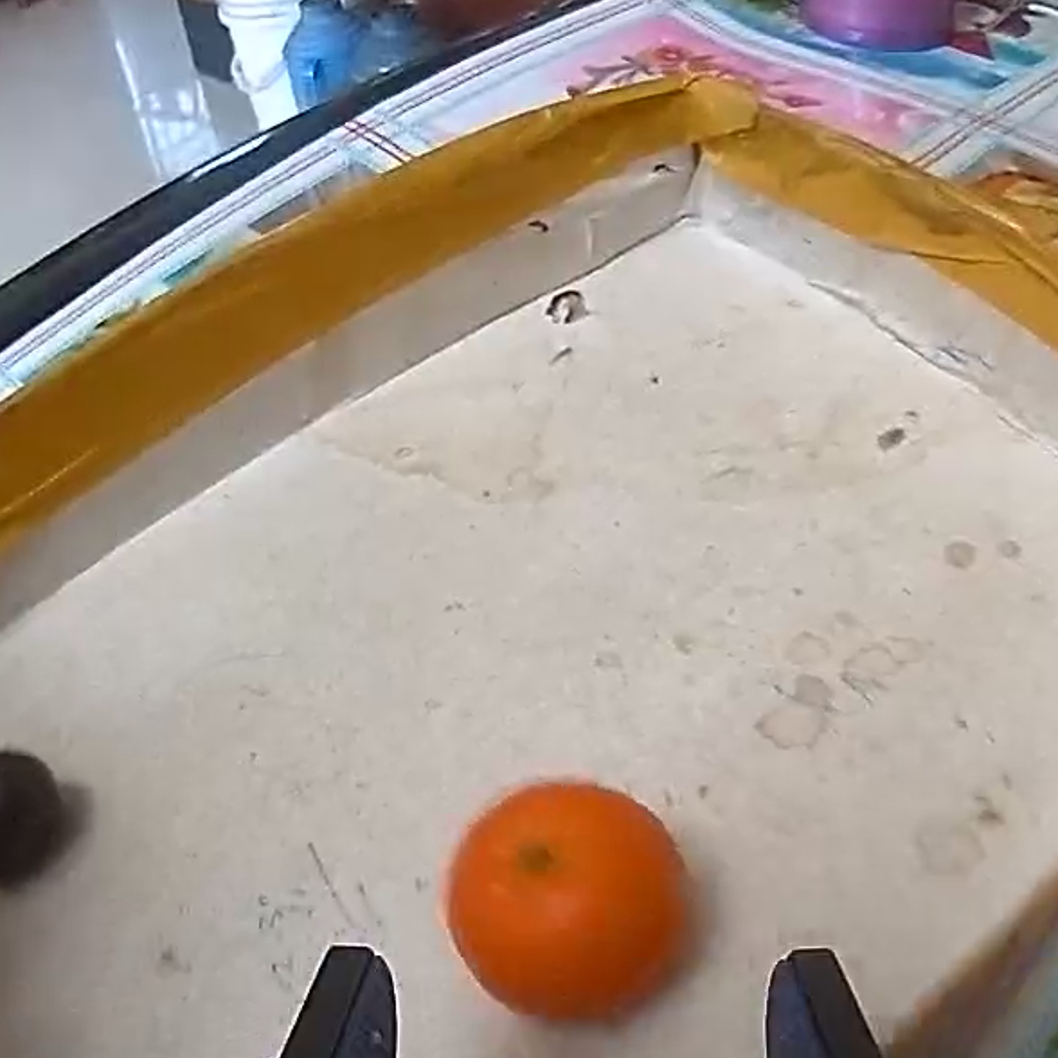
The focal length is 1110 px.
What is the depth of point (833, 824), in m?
0.183
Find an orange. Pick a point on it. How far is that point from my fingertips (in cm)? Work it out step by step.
Where the fingertips would meet: pixel (576, 994), depth ≈ 12.9 cm
Orange: pixel (560, 882), depth ≈ 15.1 cm
Forward = object depth - fingertip depth = 15.1 - 12.9 = 2.2 cm
Right of the fingertips ≈ -0.2 cm
Down from the fingertips ≈ -1.0 cm
Distance = √(forward² + right² + down²) = √(2.2² + (-0.2)² + (-1.0)²) = 2.4 cm
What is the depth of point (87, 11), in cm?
265.2
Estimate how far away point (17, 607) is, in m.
0.219
